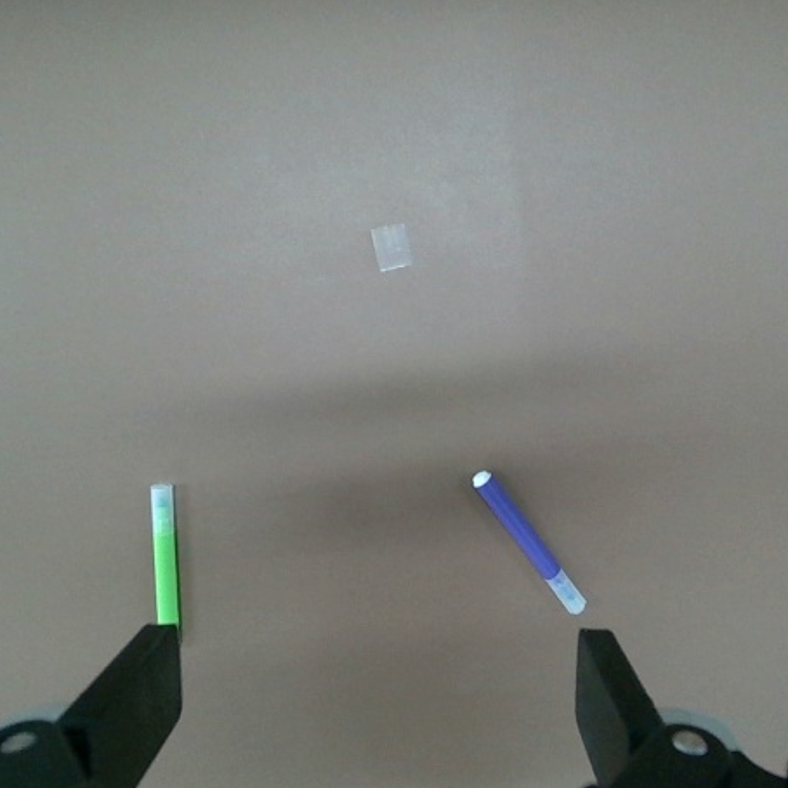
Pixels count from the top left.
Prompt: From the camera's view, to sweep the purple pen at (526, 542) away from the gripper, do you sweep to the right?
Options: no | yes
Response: yes

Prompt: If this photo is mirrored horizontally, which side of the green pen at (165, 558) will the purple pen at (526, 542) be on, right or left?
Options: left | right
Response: left

